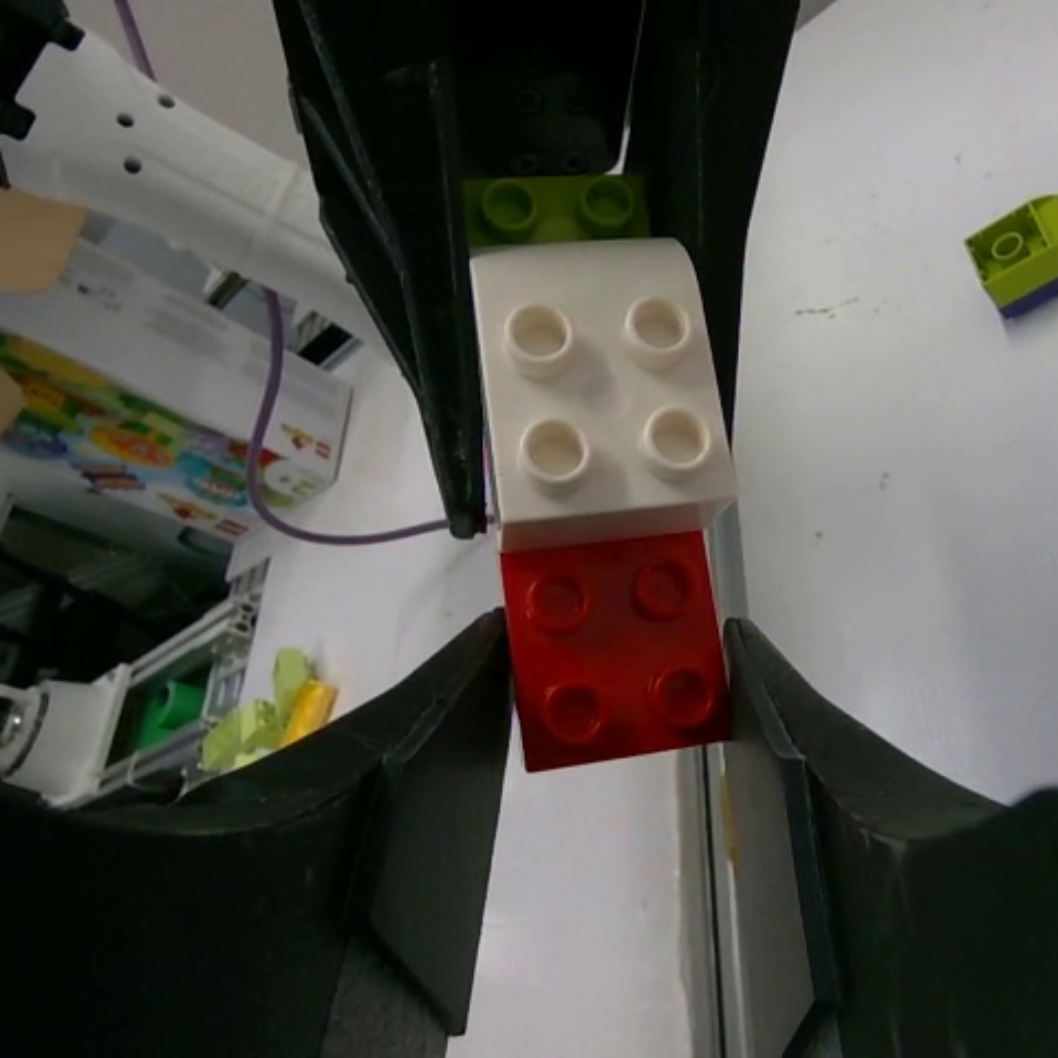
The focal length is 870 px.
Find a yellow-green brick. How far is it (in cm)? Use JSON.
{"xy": [1037, 243], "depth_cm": 37.6}
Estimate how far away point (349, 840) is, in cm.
6.7
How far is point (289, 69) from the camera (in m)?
0.141
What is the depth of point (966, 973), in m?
0.038
